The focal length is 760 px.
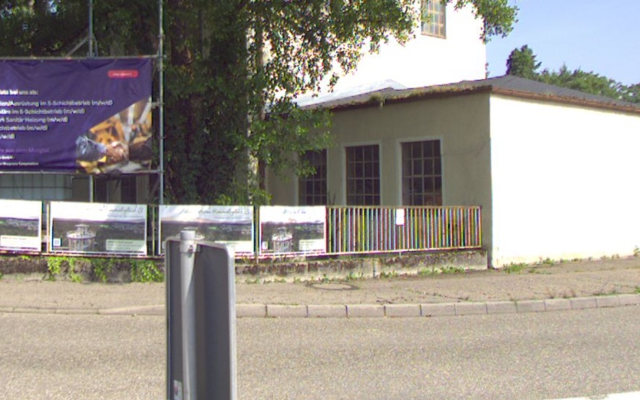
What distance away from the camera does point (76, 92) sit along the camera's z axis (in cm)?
1114

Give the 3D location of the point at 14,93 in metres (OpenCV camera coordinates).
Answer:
(-4.62, -1.57, 10.97)

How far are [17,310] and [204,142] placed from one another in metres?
5.47

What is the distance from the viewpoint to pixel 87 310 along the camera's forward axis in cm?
861

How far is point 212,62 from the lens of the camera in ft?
42.0

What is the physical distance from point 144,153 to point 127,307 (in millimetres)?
3242

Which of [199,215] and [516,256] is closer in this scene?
[199,215]

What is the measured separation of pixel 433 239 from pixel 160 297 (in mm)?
8214

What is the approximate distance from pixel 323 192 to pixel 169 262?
8.08 m

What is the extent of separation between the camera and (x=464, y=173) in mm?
15858

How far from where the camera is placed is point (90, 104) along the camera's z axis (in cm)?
1116

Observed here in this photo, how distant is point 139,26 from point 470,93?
265 inches

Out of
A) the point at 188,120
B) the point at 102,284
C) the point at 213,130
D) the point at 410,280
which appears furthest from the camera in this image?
the point at 188,120

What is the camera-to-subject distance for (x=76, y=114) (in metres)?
11.1

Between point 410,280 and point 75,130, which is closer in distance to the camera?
point 75,130

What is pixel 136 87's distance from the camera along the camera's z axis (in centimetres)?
1126

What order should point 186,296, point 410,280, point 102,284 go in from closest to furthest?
1. point 186,296
2. point 102,284
3. point 410,280

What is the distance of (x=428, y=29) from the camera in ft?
81.6

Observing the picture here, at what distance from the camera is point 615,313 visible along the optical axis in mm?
10607

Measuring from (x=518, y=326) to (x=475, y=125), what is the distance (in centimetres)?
711

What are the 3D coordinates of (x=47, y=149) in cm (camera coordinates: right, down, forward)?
(-411, -74, 1104)

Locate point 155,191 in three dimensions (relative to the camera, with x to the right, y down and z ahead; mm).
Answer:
(-2611, -133, 11855)
